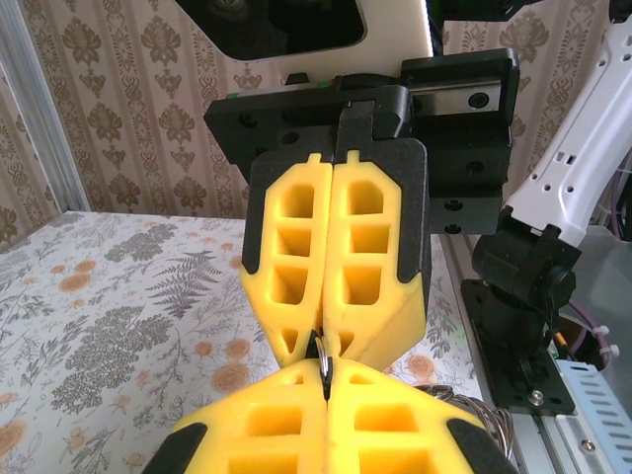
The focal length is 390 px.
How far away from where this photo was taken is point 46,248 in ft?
2.056

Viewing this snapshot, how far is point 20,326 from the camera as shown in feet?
1.542

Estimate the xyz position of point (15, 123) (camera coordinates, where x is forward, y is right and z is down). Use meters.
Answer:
(0.674, -0.538, -0.201)

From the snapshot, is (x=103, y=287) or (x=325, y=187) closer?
(x=325, y=187)

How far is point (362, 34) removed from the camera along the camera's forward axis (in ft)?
0.353

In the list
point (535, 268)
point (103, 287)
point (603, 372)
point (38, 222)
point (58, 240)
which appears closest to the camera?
point (535, 268)

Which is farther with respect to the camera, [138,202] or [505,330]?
[138,202]

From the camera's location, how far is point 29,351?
1.425 ft

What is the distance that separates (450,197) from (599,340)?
1.352 feet

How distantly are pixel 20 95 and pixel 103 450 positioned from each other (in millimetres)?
646

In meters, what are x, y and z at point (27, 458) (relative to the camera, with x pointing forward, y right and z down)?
(0.329, -0.251, 0.190)

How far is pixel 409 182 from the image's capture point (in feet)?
0.336

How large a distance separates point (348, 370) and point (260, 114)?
0.087 meters

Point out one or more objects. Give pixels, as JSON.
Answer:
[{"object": "keyring", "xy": [324, 361]}]

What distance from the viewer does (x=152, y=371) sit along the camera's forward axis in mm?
407

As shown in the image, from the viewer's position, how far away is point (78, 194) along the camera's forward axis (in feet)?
2.570

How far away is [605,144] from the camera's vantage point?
1.074 feet

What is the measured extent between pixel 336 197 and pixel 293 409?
57 millimetres
